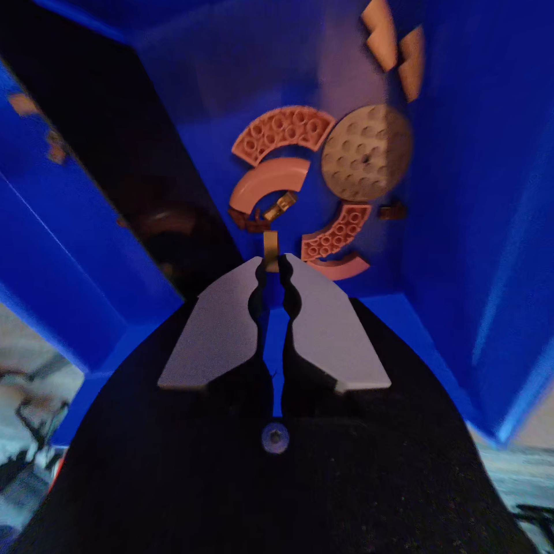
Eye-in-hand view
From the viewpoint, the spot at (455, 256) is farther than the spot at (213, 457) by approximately 6.1 cm.
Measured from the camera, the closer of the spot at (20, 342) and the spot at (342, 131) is the spot at (342, 131).
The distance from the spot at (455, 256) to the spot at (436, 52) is 8.4 cm.
